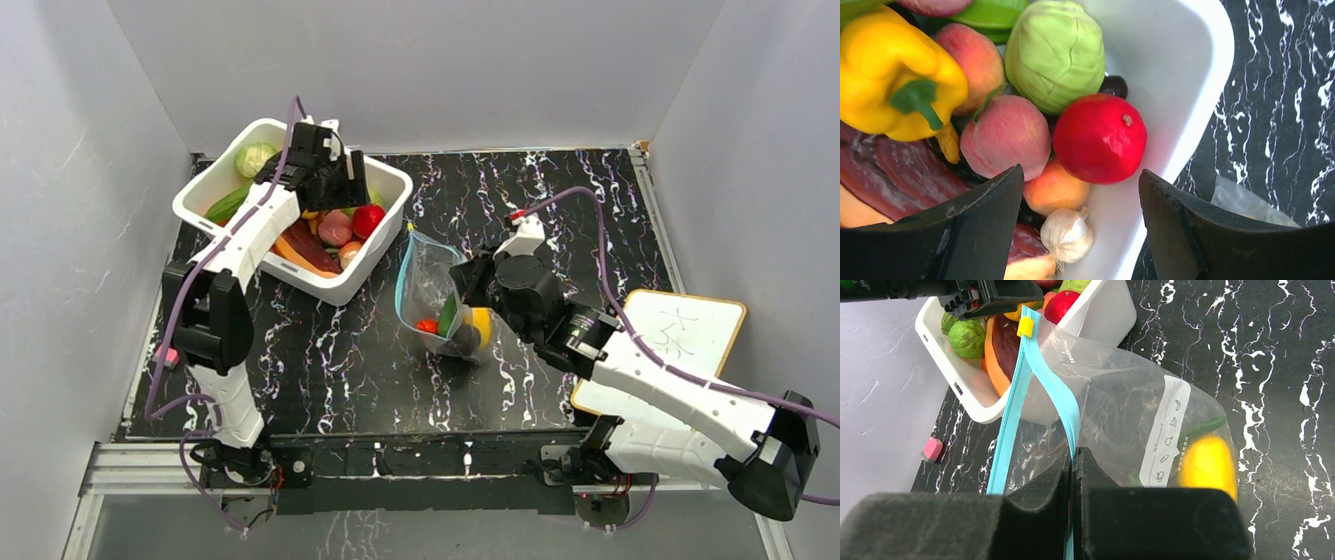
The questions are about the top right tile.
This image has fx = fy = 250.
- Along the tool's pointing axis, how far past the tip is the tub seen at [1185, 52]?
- 9.3 centimeters
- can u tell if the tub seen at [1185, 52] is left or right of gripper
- Right
